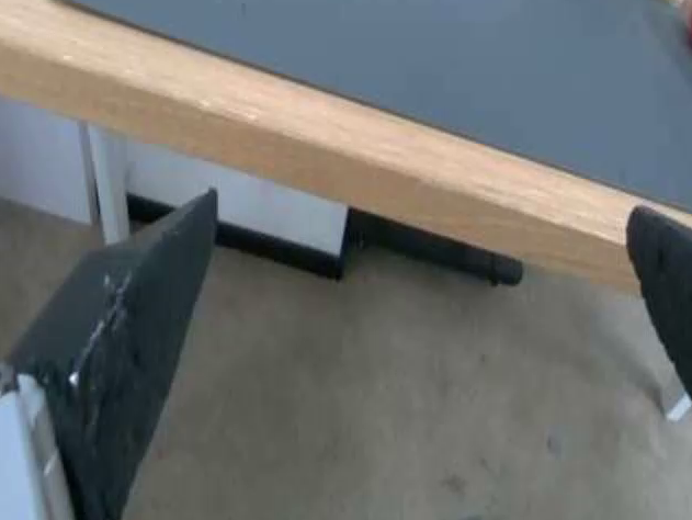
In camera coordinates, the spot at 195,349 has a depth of 109.7 centimetres.
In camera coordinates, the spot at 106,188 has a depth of 108.6 centimetres.
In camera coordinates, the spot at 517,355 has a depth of 122.9 centimetres.
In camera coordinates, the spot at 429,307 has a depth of 126.7 centimetres.
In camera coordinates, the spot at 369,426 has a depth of 106.7 centimetres.
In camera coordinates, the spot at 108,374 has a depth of 8.7 centimetres.
